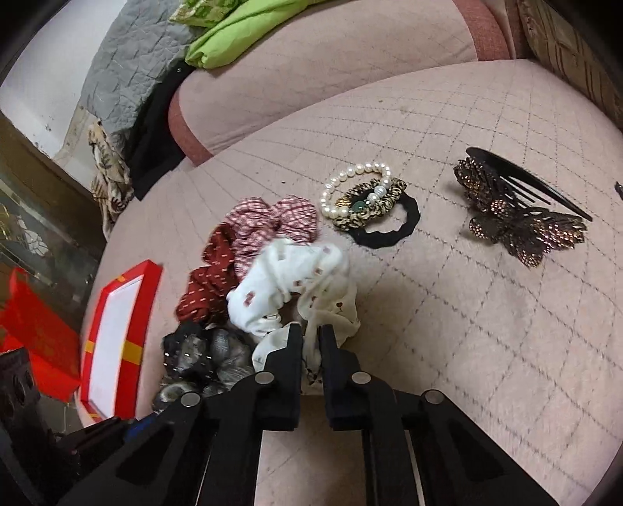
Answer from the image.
less depth (the spot at (209, 104) vs the spot at (291, 399)):
the spot at (291, 399)
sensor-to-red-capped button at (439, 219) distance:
red-capped button not found
white printed scrunchie pixel:
(288, 280)
the spot at (301, 463) depth estimate:
0.113 metres
